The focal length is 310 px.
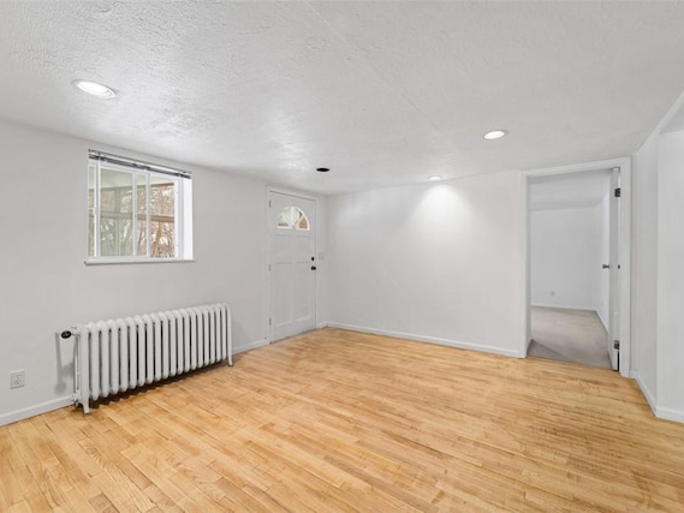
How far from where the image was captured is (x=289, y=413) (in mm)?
2412

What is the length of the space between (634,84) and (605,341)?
3.79m

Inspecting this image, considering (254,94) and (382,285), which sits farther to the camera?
(382,285)

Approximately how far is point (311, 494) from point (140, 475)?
38.3 inches

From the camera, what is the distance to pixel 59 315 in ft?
8.50

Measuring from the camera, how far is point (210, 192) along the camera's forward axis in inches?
143

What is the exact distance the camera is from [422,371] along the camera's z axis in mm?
3216

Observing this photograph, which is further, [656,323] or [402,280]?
[402,280]

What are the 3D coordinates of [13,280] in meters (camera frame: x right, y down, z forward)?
(-2.40, 0.18, 2.39)

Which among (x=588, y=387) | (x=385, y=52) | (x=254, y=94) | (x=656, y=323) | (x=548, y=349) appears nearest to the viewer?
(x=385, y=52)

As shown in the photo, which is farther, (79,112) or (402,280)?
(402,280)

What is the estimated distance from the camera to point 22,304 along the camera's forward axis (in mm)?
2419

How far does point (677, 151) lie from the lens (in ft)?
7.22

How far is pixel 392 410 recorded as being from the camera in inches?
95.6

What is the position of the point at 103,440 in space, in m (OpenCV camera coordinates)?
(-1.55, 1.20, 2.11)

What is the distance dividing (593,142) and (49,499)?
439 centimetres

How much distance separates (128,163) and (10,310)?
58.5 inches

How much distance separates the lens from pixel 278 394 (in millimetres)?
2751

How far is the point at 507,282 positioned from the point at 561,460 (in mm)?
2192

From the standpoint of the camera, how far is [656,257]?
2.28 metres

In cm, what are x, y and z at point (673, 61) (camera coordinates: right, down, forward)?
(165, -97, 151)

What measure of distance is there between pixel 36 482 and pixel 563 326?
6301mm

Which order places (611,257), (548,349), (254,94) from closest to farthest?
(254,94)
(611,257)
(548,349)
